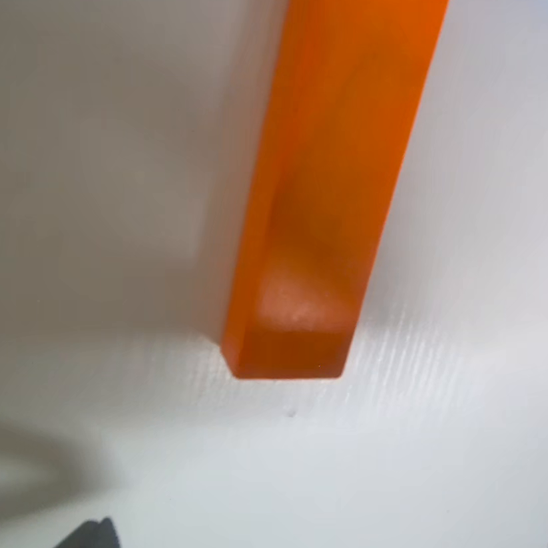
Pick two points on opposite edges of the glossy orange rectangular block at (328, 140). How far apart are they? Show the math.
Actual span ≈ 3.1 cm
Edge pixels: (261, 126), (404, 156)
Span in pixels = √((404 - 261)² + (156 - 126)²) = 146 px
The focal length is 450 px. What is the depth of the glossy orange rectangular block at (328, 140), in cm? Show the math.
Depth = focal length × actual span / span in pixels = 450 × 3.1 / 146 = 9.6 cm
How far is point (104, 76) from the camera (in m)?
0.078
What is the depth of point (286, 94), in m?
0.086
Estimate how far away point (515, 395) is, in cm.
17.4
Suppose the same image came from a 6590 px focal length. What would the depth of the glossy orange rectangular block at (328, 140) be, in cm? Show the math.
Depth = focal length × actual span / span in pixels = 6590 × 3.1 / 146 = 139.9 cm
